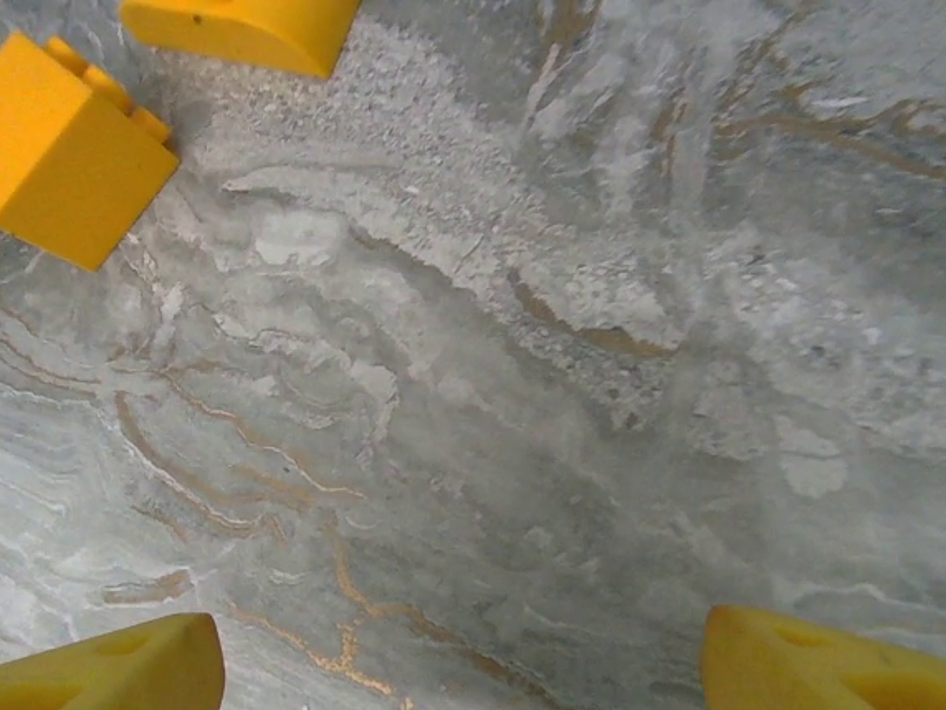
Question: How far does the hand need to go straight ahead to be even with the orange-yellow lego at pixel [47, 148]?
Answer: Around 0.085m forward.

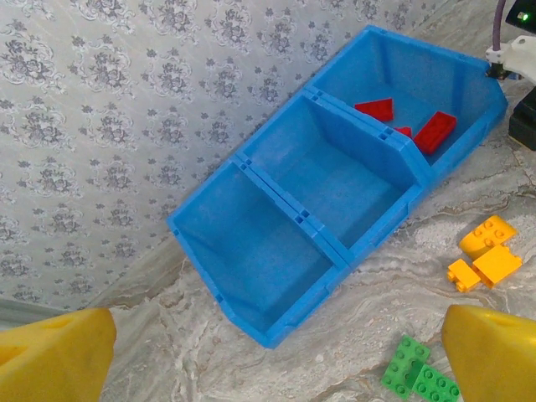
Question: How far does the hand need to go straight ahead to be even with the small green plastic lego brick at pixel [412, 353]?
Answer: Around 0.201m forward.

